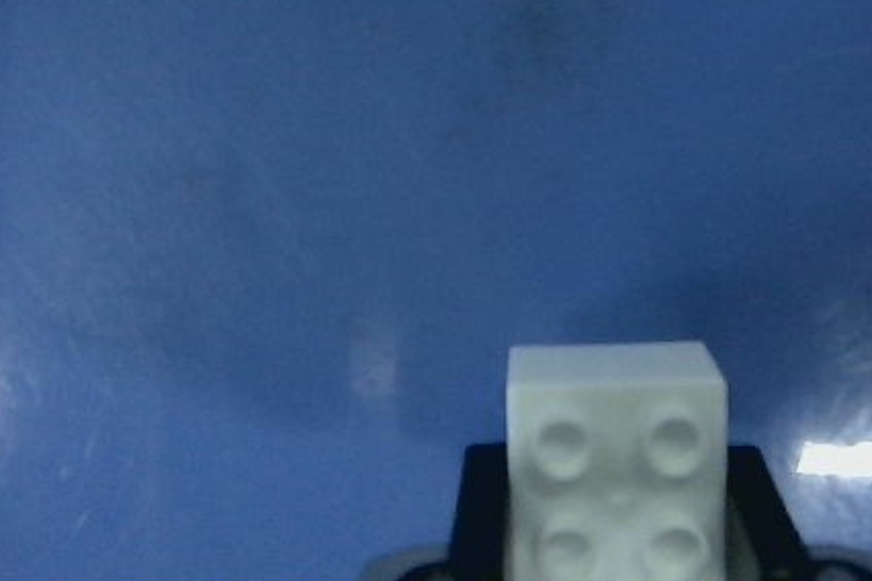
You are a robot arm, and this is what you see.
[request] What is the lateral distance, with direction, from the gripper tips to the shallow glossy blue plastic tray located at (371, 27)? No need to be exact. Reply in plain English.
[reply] 42 mm to the left, approximately.
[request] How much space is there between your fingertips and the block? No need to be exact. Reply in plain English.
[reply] Approximately 24 mm.
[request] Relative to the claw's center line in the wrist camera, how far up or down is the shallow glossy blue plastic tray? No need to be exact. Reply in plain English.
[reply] Moving 79 mm up aligns it.
